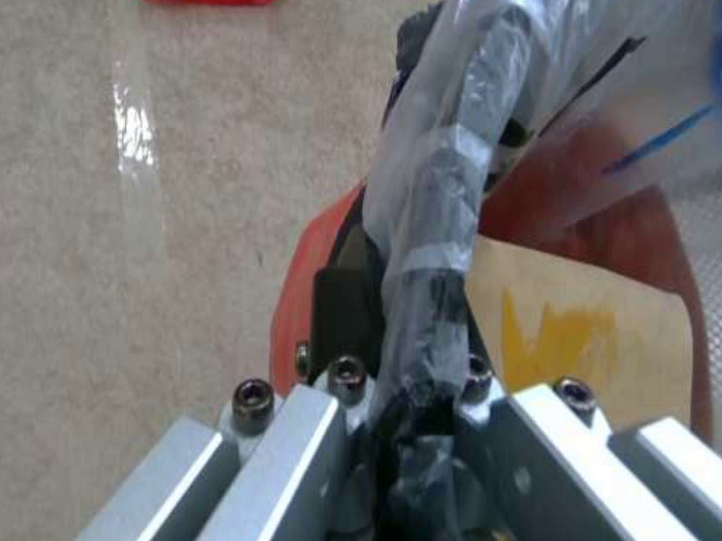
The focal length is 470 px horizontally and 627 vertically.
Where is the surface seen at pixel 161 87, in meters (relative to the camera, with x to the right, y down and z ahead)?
(-0.242, -0.167, 0.556)

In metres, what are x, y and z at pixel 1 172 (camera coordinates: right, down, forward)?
(-0.351, -0.072, 0.437)

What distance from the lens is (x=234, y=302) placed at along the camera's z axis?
1.657 ft

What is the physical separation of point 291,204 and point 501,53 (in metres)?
0.507

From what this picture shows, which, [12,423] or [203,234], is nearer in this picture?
[12,423]

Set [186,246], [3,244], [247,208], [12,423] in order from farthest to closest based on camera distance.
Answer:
[247,208] > [186,246] > [3,244] > [12,423]

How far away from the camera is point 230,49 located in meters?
0.630

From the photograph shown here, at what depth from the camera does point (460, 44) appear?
3.81 inches

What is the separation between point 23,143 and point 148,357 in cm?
21.2

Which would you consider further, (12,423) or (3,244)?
(3,244)

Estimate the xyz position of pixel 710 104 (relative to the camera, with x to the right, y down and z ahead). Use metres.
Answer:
(0.118, -0.042, 0.163)

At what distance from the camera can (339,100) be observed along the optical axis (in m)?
0.694

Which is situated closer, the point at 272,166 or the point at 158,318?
the point at 158,318

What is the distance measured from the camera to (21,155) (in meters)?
0.452

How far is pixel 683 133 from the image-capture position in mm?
172

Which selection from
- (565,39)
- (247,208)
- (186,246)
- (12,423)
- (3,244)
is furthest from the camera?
(247,208)

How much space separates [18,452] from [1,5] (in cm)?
37.9

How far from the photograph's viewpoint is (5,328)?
1.298ft

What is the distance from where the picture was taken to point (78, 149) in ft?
1.578

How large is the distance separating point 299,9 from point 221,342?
1.443 feet

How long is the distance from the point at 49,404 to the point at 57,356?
32mm

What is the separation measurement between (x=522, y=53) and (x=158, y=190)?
48.7 centimetres

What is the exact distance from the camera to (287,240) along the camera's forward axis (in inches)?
22.25
